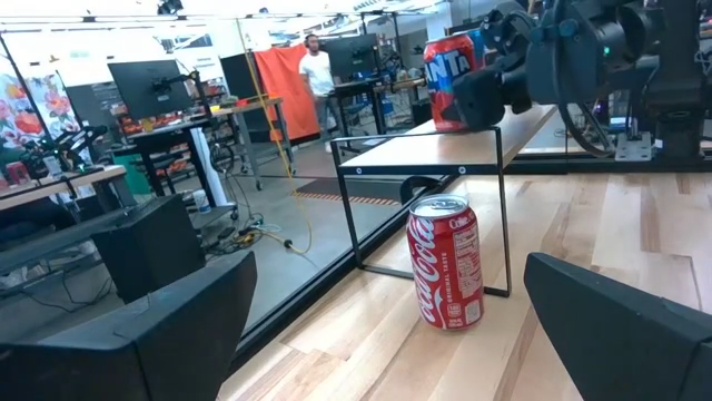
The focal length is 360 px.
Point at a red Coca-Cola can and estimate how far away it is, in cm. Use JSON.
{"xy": [443, 235], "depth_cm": 30.9}
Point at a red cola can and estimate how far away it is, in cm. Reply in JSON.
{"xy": [448, 55], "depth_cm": 44.2}
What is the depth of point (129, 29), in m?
4.172
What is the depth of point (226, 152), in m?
4.977
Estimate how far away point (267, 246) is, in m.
2.819
